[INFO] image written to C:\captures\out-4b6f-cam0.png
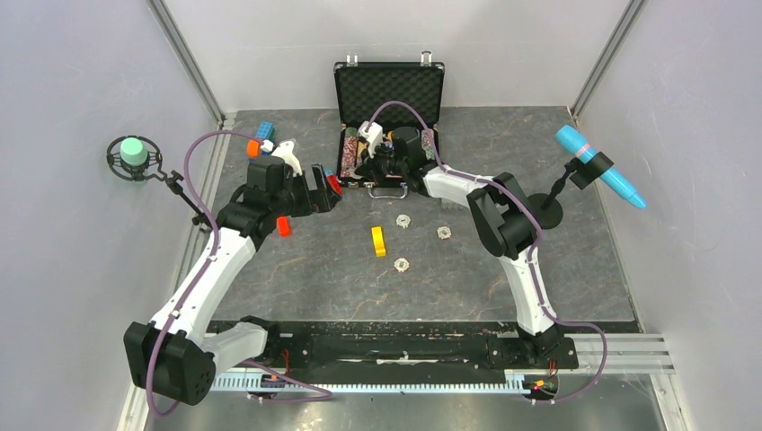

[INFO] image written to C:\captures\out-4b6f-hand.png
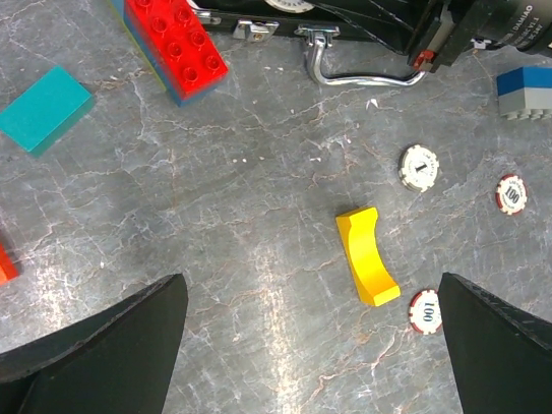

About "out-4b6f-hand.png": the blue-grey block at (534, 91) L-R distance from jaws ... Right 203 millimeters
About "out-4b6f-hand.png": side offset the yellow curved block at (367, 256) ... Right 43 millimeters
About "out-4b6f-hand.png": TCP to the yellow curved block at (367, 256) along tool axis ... 132 millimeters
